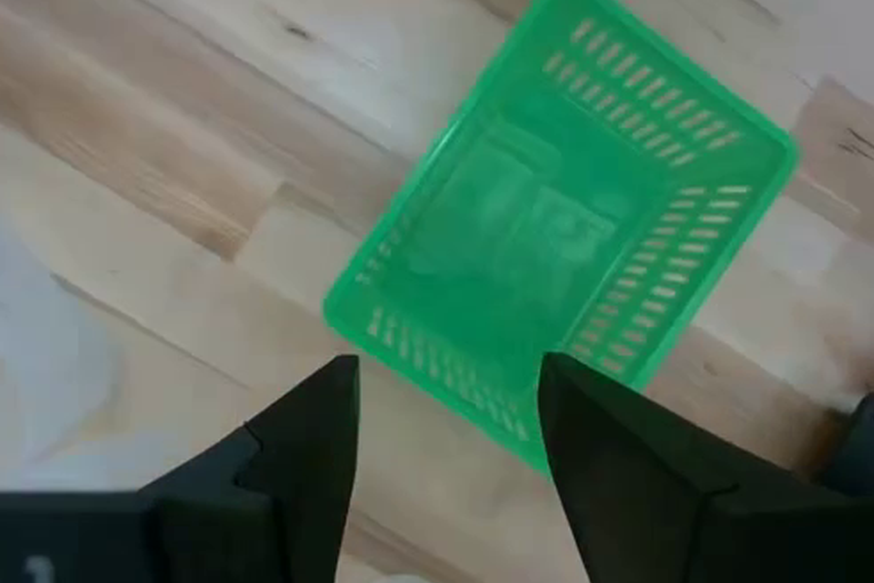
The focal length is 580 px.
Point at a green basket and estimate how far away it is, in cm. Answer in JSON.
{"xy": [569, 224], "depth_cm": 26.5}
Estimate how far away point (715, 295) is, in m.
0.271
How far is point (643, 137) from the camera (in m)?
0.251
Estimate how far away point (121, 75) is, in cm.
25.1
